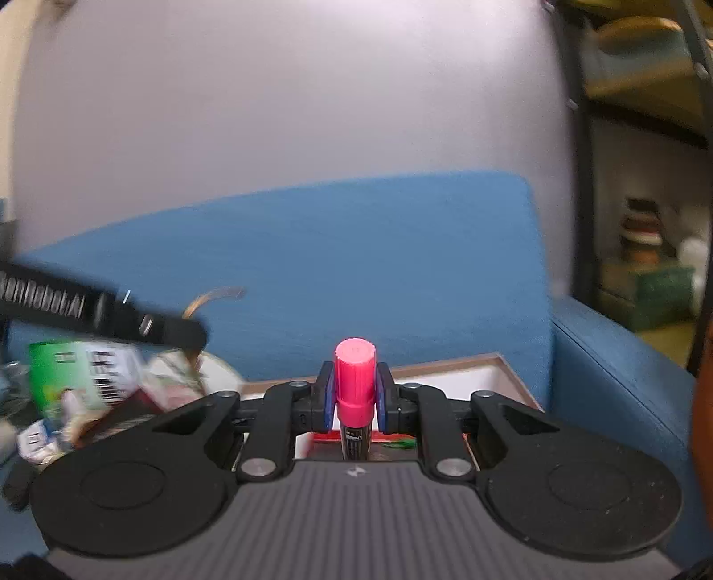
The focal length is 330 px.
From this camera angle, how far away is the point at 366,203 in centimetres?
40.1

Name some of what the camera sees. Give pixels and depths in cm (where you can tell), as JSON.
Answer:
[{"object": "green packet", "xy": [67, 374]}, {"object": "pink cap", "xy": [355, 379], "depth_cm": 12.4}]

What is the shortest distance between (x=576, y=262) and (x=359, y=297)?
14.93 inches

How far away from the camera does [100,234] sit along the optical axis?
0.423m

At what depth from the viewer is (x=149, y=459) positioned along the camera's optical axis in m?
0.051

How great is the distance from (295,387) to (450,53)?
52.6 cm

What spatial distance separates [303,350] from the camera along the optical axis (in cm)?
39.0

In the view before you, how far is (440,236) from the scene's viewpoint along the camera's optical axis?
391 millimetres

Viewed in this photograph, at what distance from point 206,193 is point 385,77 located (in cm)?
32.3

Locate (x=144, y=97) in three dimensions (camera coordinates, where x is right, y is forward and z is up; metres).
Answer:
(-0.373, 0.422, 0.337)

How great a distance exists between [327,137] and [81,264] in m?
0.459

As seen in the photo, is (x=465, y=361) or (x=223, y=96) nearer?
(x=465, y=361)

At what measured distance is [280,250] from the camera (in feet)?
1.309

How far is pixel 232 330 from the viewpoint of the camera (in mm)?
395

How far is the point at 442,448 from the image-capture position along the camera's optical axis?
63 millimetres

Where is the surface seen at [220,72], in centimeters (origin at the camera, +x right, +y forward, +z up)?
(-21.9, 41.5, 34.9)

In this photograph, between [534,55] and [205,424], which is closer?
[205,424]
